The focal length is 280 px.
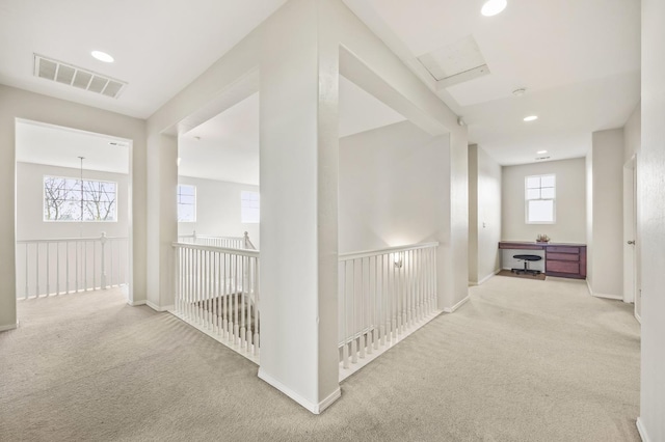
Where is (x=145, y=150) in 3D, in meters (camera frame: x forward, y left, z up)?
(3.97, 2.69, 1.01)

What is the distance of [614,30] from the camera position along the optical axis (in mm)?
2164

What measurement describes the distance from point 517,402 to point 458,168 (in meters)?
2.88

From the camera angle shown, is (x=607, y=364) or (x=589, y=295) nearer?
(x=607, y=364)

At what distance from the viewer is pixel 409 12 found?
202cm

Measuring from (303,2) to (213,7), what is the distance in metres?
0.69

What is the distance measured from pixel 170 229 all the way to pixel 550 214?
8105 millimetres

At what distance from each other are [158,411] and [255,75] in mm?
2526

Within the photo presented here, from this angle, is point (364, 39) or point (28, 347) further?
point (28, 347)

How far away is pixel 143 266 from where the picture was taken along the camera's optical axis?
3.96m

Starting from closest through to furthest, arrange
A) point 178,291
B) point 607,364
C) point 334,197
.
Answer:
point 334,197
point 607,364
point 178,291

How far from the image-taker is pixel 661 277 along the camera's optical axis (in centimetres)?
128

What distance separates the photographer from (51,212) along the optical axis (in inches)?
263

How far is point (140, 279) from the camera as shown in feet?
13.0

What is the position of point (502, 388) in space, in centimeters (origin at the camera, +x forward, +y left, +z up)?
(198, -122, -120)

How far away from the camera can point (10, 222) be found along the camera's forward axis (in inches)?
119

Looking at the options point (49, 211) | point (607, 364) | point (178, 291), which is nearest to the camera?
point (607, 364)

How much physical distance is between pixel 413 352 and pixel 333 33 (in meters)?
2.68

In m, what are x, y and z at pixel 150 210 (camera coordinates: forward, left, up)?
(3.88, 2.57, 0.15)

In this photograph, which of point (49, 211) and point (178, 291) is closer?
point (178, 291)

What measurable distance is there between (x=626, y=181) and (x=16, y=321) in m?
8.17

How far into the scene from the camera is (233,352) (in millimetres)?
2547

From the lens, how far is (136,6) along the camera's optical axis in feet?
6.56
